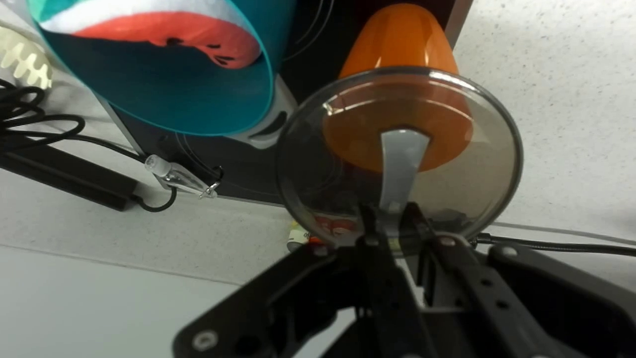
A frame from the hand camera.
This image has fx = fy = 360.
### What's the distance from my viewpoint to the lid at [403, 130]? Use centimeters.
roughly 13.2 cm

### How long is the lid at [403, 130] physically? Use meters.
roughly 0.098 m

